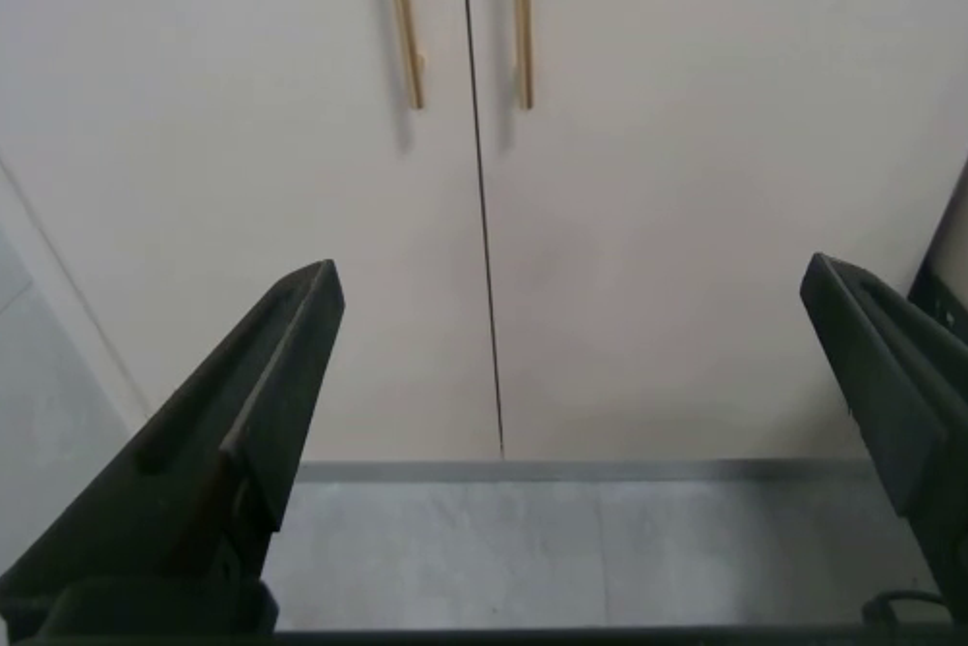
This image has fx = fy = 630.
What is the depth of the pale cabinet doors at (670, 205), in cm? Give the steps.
True size ≈ 39.4 cm
Opposite edges: (489, 205), (945, 205)
Size in pixels = 945 − 489 = 456 px
Depth = focal length × true size / size in pixels = 630 × 39.4 / 456 = 54.4 cm
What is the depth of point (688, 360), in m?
0.66
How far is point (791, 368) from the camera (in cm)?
66.6
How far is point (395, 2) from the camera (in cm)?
41.6
